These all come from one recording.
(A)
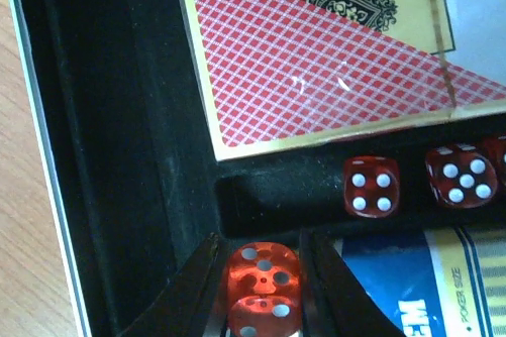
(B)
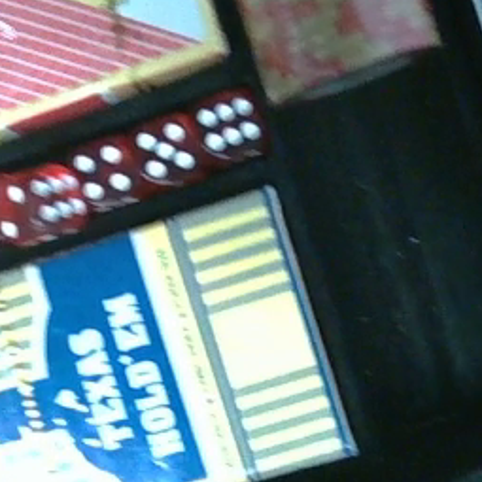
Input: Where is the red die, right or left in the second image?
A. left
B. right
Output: A
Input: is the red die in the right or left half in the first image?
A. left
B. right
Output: B
